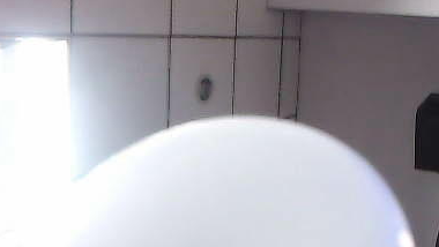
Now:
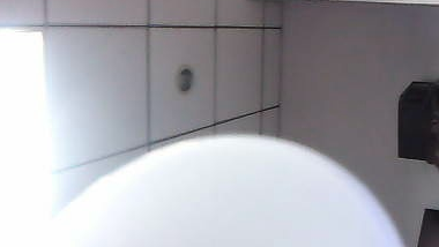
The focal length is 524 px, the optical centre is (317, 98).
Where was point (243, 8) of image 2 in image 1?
[263, 19]
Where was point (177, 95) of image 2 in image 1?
[196, 104]
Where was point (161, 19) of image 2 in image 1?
[182, 28]
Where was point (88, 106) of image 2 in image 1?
[110, 114]
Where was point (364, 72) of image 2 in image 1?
[382, 83]
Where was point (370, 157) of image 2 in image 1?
[386, 169]
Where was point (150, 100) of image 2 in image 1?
[171, 109]
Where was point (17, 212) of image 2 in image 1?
[40, 217]
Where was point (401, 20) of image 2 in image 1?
[420, 32]
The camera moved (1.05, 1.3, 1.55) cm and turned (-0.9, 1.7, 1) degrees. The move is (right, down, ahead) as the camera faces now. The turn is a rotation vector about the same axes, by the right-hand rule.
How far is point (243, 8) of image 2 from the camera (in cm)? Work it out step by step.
Same point in image 1: (263, 19)
Lens distortion: small
Corrected for the turn = (263, 19) rotated by (0.9, -1.7, -1) degrees = (246, 11)
Disparity in x = 246 - 243 = 3 px, too small to triangulate
Depth by eye: about 346.5 cm
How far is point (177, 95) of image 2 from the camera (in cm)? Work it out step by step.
Same point in image 1: (196, 104)
Lens distortion: small
Corrected for the turn = (196, 104) rotated by (0.9, -1.7, -1) degrees = (180, 98)
Disparity in x = 180 - 177 = 3 px, too small to triangulate
Depth by eye: about 291.0 cm
